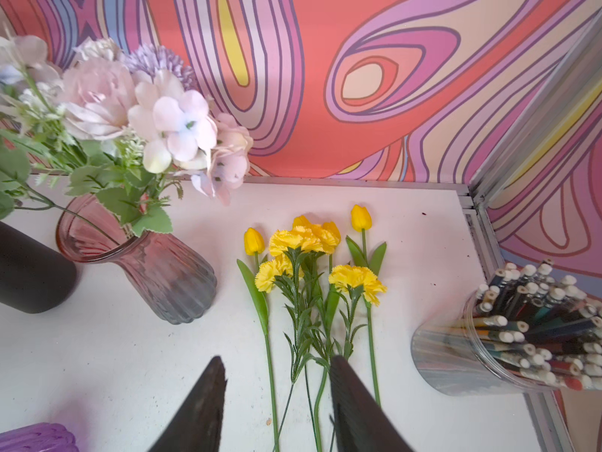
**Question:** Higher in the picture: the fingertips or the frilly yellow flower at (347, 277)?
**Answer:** The frilly yellow flower at (347, 277) is higher in the picture.

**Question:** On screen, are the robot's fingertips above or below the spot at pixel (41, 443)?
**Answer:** The robot's fingertips appear above the spot at pixel (41, 443) in the photo.

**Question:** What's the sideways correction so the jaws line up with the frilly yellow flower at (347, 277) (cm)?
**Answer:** Should be 9.8 centimeters right.

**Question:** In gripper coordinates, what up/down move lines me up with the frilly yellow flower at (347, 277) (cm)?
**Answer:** Move 13.2 centimeters down.

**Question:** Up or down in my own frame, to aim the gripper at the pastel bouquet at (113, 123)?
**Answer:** Move the gripper up.

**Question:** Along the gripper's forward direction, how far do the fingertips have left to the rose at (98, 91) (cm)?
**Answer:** Roughly 12.5 centimeters ahead of the tips.

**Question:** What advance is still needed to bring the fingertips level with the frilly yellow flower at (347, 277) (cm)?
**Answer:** Roughly 22.7 centimeters ahead of the tips.

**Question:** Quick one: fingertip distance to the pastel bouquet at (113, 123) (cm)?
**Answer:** About 17.5 centimeters straight-line.

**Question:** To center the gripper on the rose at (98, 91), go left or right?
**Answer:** Should be left.

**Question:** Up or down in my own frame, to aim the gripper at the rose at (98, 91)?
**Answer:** Move the gripper up.

